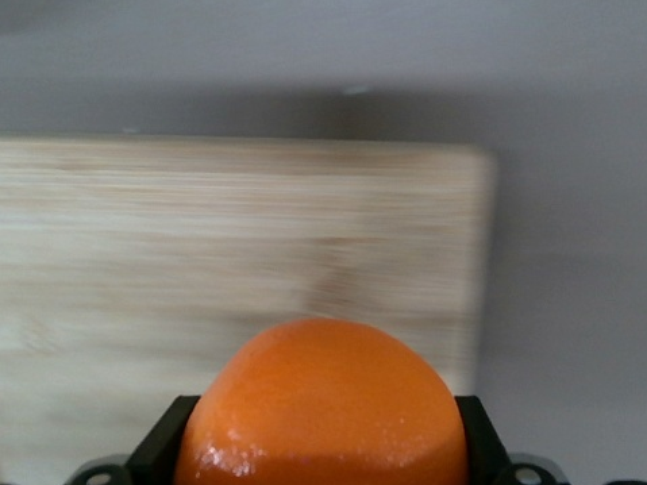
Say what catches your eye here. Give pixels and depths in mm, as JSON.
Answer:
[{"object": "orange", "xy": [318, 426], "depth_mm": 114}]

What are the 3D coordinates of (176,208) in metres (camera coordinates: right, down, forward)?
(-0.054, -0.013, 0.198)

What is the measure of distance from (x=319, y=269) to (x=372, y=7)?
98 mm

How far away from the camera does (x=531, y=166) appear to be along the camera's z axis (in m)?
0.197

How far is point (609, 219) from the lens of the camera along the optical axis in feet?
0.666

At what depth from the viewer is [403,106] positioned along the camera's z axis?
0.192m

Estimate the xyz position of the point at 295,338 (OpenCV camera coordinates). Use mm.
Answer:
(-7, 24, 133)

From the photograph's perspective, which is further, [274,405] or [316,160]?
[316,160]

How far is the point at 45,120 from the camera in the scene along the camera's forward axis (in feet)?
0.660

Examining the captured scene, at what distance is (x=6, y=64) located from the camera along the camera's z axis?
0.194m

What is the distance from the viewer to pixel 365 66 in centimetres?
18.7

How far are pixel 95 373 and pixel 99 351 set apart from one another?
0.011m

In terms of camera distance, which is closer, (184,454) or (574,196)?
(184,454)

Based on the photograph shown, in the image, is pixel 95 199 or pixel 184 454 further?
pixel 95 199

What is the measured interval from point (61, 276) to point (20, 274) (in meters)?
0.016

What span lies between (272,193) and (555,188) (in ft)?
0.363

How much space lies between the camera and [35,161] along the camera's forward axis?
0.194 meters

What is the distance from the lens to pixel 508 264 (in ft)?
0.697
